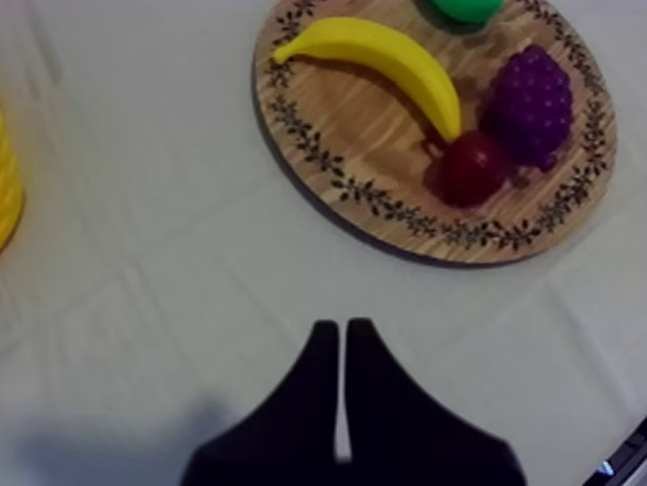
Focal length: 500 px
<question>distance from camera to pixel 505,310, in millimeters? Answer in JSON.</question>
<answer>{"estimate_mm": 354}</answer>
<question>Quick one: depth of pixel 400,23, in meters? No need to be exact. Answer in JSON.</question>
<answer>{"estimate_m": 0.43}</answer>
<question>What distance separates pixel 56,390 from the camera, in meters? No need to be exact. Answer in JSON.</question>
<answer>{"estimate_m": 0.32}</answer>
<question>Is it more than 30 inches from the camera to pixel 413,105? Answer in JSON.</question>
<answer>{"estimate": false}</answer>
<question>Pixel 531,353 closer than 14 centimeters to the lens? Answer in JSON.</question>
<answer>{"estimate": false}</answer>
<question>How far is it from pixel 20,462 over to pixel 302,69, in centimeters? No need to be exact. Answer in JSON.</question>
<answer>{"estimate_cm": 39}</answer>
